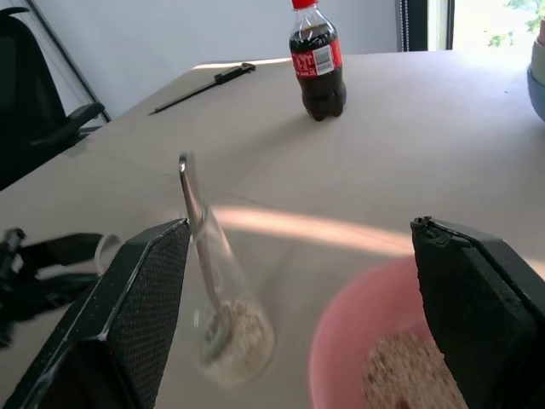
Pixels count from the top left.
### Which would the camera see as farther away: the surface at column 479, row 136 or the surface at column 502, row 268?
The surface at column 479, row 136.

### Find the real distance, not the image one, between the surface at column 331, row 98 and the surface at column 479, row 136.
18.0 centimeters.

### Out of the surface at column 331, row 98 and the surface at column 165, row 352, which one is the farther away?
The surface at column 331, row 98.

